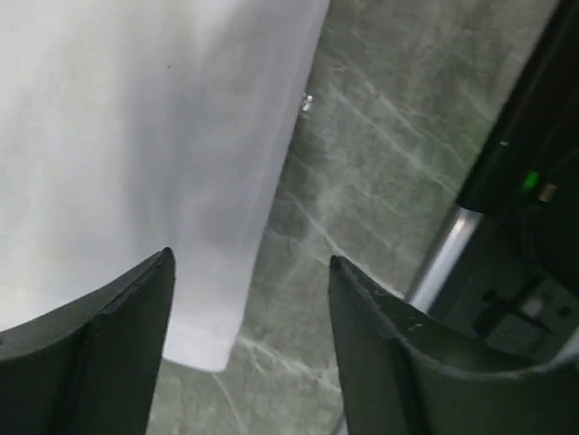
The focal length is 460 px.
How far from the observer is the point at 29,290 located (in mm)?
173

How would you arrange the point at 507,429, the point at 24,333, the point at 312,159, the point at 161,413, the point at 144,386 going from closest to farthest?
the point at 507,429 < the point at 24,333 < the point at 144,386 < the point at 312,159 < the point at 161,413

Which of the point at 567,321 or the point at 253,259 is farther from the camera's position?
the point at 567,321

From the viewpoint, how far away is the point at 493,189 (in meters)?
0.181

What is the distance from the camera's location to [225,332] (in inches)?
7.78

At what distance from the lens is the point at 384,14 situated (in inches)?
5.74

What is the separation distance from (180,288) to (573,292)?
152 millimetres

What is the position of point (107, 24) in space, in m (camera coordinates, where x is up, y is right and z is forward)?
(0.059, -0.055, 0.134)

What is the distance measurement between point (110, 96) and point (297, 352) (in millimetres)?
135

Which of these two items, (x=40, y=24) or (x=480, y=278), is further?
(x=480, y=278)

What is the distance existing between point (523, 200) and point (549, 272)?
0.035m

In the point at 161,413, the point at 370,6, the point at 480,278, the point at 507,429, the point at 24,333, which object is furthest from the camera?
the point at 161,413

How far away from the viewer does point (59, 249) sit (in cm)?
16.7

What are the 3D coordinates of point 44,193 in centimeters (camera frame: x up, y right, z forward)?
(0.9, -8.7, 15.6)

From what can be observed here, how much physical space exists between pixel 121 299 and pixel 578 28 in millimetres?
168

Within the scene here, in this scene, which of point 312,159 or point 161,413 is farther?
point 161,413

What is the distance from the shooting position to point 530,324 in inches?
8.26

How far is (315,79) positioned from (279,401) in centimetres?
15.5

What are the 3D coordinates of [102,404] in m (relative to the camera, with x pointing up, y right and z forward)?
(-0.037, -0.037, 0.088)

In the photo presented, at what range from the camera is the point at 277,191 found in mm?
170

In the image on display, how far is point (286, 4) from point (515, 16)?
0.078 metres

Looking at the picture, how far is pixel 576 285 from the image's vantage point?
0.539 feet

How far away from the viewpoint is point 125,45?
138 millimetres
